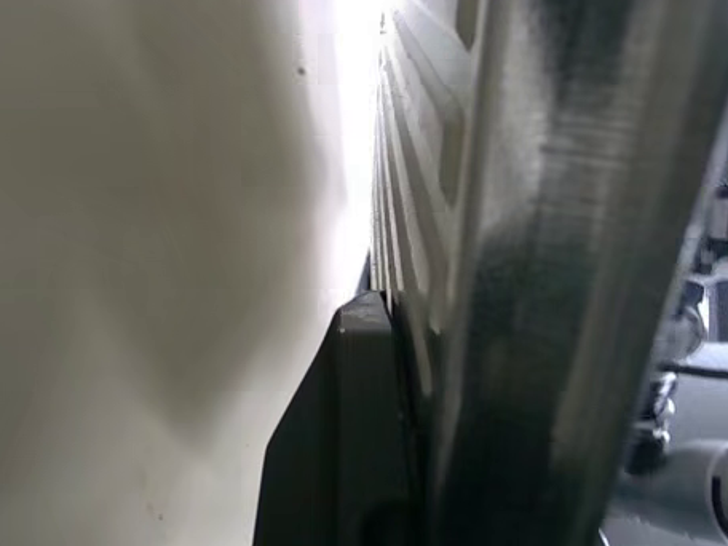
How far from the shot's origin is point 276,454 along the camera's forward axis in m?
0.065

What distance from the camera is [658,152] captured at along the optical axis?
4.5cm

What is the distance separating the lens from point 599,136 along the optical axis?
45 mm

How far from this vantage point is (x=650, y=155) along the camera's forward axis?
45 millimetres

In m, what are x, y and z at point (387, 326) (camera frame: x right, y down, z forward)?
(0.003, 0.007, 0.078)

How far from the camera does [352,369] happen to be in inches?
2.79

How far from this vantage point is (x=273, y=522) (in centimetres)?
6.1

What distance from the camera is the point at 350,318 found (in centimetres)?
8.0

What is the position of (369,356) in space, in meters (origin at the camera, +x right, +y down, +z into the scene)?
(0.001, 0.010, 0.072)

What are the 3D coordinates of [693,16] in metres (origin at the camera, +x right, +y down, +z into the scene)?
(0.022, -0.017, 0.042)

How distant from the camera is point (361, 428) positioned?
0.065 metres

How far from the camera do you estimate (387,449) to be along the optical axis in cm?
6.3
